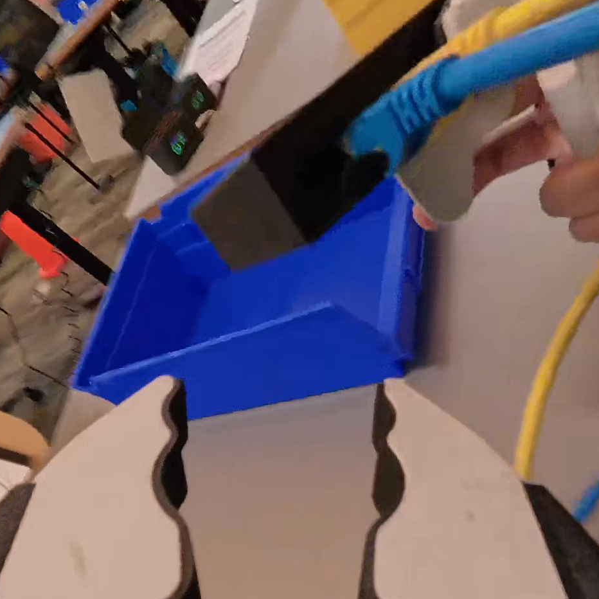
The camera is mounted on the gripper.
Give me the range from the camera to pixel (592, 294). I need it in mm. 208 millimeters
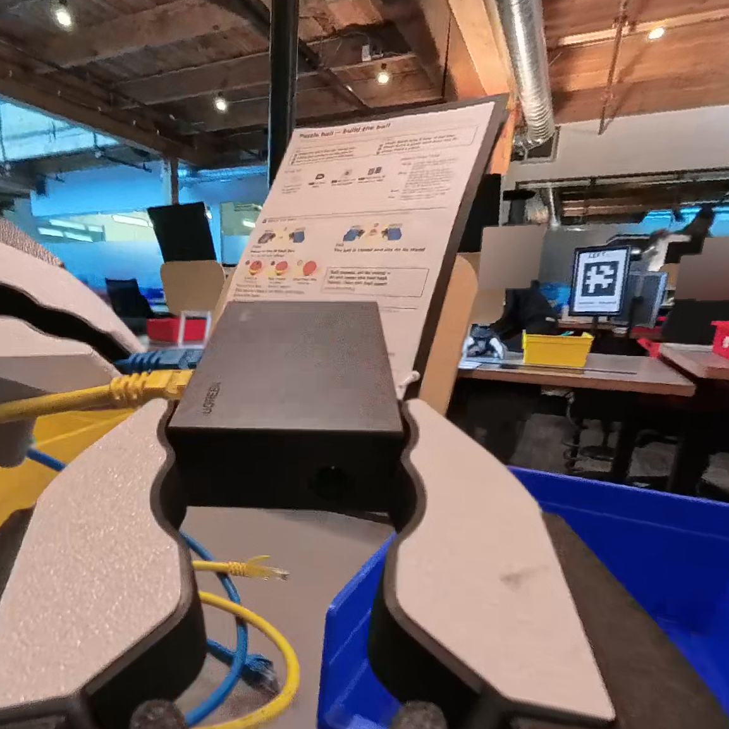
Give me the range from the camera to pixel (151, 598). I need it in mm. 66 millimeters
